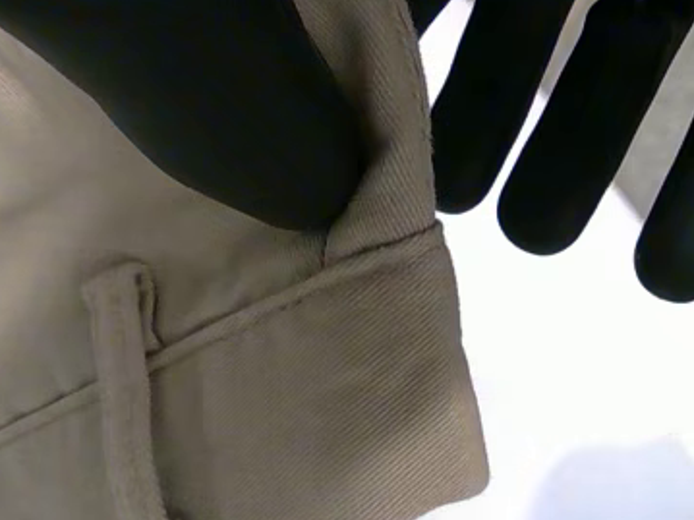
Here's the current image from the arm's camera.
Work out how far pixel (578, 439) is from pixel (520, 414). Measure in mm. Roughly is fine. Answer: 49 mm.
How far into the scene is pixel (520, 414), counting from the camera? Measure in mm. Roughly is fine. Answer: 472 mm.
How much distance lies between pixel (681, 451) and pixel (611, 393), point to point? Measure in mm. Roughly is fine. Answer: 71 mm.
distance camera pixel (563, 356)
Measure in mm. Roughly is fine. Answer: 526 mm.
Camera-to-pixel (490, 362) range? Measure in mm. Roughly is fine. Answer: 483 mm.
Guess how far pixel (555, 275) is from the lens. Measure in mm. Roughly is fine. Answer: 577 mm.
